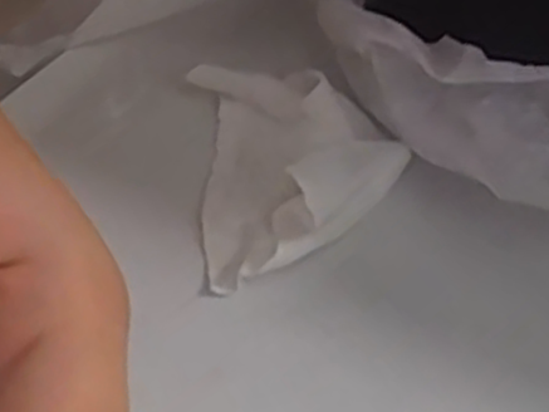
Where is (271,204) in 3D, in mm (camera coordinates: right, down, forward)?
(-1, 0, 204)

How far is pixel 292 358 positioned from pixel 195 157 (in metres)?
0.055

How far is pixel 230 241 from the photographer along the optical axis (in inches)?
7.88

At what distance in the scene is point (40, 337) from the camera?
131 millimetres

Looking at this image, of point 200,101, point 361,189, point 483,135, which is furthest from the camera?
point 200,101

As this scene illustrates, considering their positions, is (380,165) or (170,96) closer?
(380,165)

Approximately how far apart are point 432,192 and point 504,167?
0.095 ft

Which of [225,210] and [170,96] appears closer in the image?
[225,210]

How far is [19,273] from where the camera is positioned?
0.138 metres

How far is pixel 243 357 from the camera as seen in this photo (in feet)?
0.609

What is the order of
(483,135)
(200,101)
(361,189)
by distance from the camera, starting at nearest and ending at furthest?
(483,135), (361,189), (200,101)

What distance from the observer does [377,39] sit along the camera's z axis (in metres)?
0.196

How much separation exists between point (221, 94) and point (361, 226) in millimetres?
49

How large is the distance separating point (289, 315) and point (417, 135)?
47mm

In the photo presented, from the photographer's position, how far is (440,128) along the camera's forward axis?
0.194 metres

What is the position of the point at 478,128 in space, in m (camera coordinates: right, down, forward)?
(0.039, -0.015, 0.182)

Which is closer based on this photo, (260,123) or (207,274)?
(207,274)

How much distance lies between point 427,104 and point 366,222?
29 millimetres

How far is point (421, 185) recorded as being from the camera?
21.0cm

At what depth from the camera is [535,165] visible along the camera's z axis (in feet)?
0.568

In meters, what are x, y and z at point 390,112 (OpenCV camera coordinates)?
(0.025, -0.020, 0.207)

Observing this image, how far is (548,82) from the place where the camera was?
0.572ft
